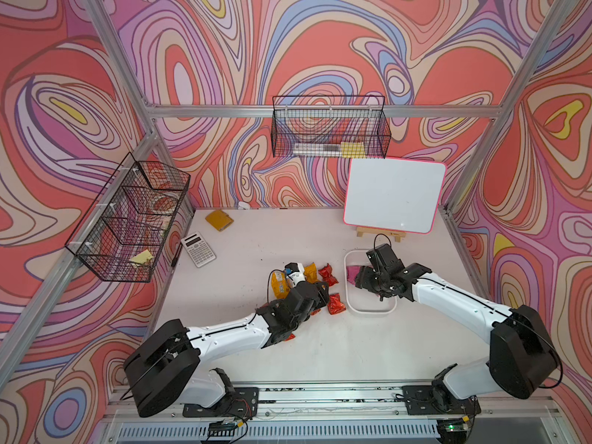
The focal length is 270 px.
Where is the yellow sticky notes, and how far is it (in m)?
(350, 149), 0.836 m
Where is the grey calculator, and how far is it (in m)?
(197, 248), 1.068 m
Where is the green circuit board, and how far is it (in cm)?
(225, 427), 71.1 cm
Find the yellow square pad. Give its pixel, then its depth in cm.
(220, 220), 118.0 cm
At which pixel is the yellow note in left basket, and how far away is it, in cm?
(144, 257), 72.5 cm
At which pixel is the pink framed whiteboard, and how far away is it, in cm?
(394, 195), 102.7 cm
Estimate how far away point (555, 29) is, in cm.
72.4
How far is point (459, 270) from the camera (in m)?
1.03
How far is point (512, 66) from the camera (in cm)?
82.5
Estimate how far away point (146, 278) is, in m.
0.69
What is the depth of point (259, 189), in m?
1.19
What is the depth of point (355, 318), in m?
0.91
